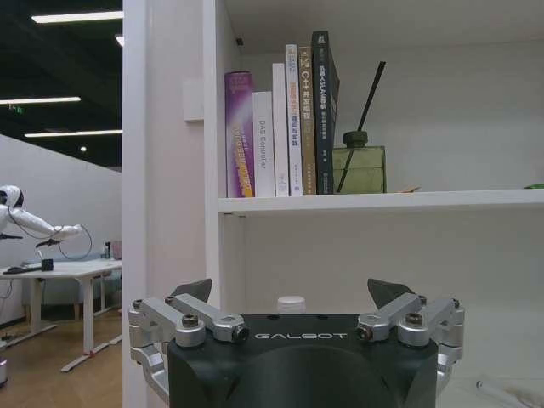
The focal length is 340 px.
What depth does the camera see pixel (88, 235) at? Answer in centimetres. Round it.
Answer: 450
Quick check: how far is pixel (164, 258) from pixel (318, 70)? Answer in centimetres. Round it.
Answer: 48
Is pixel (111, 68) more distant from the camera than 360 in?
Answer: no
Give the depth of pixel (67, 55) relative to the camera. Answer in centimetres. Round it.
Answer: 454
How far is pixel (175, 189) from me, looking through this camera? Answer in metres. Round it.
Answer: 0.72
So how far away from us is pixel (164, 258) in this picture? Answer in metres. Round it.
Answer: 0.72
